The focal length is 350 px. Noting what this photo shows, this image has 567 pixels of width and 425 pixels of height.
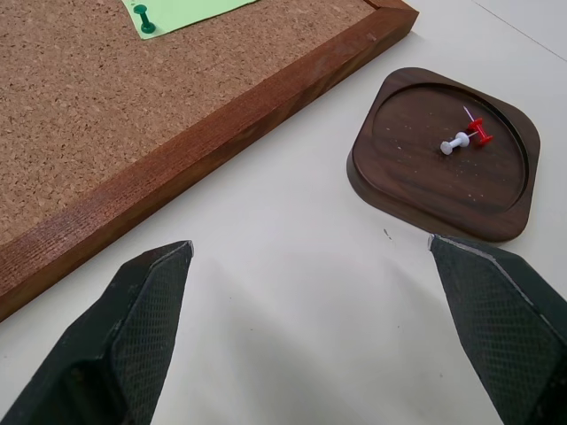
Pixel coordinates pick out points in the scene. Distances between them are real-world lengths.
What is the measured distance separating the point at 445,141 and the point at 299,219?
0.088m

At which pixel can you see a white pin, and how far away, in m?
(454, 144), 0.174 m

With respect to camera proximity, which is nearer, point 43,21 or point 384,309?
point 384,309

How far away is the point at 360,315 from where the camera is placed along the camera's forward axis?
5.76 inches

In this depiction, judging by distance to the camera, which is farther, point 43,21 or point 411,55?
point 411,55

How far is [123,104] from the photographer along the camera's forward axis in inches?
6.64

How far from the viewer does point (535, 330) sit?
6.1 centimetres

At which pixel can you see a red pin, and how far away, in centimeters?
(477,127), 18.1 centimeters

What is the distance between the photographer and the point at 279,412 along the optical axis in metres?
0.130

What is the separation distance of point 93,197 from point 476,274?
5.41 inches

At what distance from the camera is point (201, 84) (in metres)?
0.178

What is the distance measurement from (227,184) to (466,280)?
110 millimetres

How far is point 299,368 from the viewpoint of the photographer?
0.447ft

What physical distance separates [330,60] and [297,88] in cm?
2.8

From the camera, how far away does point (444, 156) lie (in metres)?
0.176

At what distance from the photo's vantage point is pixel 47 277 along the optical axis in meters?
0.131

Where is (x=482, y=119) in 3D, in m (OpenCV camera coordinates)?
(0.112, -0.051, 0.189)

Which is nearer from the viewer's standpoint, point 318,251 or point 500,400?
point 500,400

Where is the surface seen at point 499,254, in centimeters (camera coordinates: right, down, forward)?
(4.9, 0.9, 7.7)
